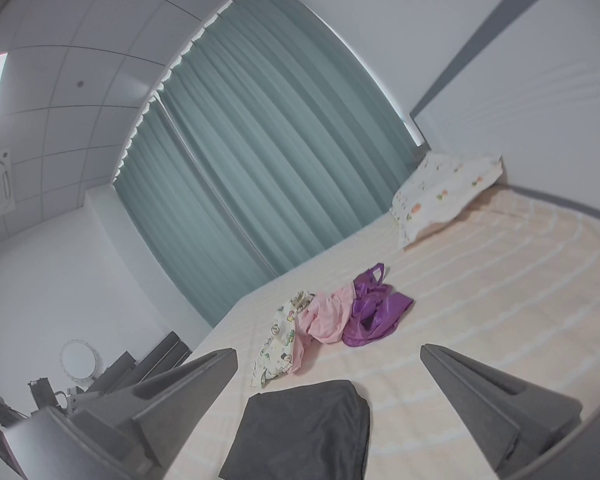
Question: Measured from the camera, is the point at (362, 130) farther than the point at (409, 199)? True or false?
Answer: True.

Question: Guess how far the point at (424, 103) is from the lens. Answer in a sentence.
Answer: The point at (424, 103) sits about 0.74 metres away.

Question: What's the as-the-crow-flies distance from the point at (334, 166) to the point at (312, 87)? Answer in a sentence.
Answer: That's roughly 0.66 metres.

